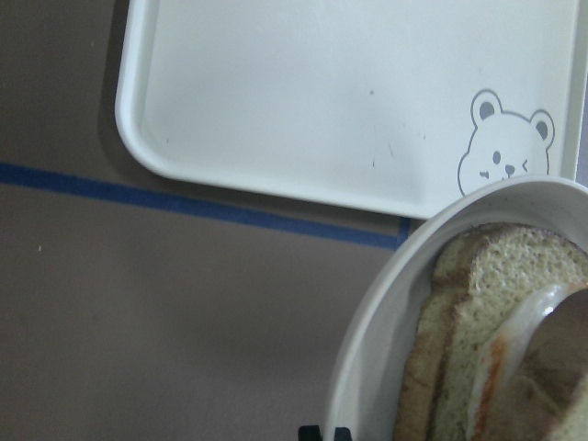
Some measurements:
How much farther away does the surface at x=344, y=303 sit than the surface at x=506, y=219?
about 10.1 cm
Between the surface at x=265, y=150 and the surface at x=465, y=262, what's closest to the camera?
the surface at x=465, y=262
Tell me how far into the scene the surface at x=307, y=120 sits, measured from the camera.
about 27.3 cm
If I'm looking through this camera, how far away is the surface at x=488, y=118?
about 33.3 cm
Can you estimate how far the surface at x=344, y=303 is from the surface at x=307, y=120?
about 12.6 cm
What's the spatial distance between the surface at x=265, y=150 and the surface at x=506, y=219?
about 14.0 cm
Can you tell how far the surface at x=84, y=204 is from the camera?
about 22.7 cm
